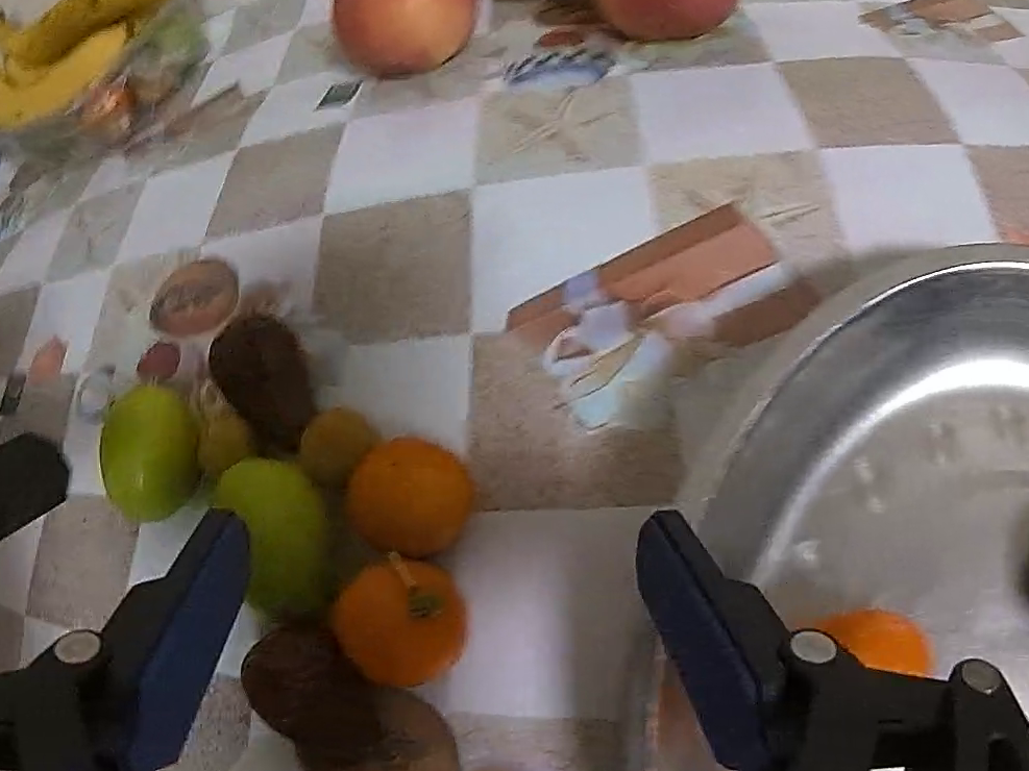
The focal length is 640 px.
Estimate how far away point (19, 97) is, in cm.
35.5
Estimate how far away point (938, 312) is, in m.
0.143
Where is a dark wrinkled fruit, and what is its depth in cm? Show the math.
Pixel: (259, 363)
Edge pixels: (235, 411), (304, 352)
Size in pixels = sqrt((304 - 235)**2 + (411 - 352)**2) = 91 px
Actual size ~ 3.2 cm
Distance from the camera = focal length * actual size / size in pixels = 640 * 3.2 / 91 = 22.5 cm
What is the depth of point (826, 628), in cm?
12.2
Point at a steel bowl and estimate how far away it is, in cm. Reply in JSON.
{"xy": [901, 452], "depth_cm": 15.0}
